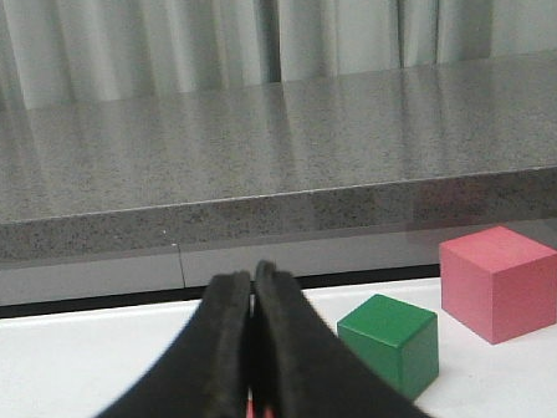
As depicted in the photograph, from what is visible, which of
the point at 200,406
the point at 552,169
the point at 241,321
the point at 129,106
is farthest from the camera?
the point at 129,106

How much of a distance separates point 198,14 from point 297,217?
2.234ft

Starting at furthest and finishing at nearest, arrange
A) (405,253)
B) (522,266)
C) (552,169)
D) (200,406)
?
(405,253)
(552,169)
(522,266)
(200,406)

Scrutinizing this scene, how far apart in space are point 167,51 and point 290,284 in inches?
42.28

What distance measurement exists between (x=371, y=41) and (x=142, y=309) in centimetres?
72.9

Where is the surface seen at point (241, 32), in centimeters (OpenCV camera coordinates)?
(-6.7, -32.4, 110.5)

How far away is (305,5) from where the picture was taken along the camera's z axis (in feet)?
3.611

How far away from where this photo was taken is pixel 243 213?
0.547 metres

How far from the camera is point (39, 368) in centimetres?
50.5

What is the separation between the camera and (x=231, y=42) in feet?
3.706

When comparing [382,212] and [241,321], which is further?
[382,212]

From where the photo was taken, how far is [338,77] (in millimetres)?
1108

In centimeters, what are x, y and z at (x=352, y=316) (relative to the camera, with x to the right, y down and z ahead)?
(5.1, 7.5, 43.6)

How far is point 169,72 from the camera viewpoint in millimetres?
1136

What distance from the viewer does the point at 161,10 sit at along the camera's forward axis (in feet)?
3.599

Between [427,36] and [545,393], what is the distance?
81.6cm

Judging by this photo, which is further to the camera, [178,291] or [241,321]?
[178,291]

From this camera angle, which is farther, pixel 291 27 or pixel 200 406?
pixel 291 27

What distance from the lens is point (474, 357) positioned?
1.521 ft

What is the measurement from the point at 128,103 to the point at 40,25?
0.721 feet

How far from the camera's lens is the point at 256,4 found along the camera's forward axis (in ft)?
3.557

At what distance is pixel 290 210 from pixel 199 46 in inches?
26.27

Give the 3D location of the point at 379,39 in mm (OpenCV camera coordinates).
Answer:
(184, -309, 1104)
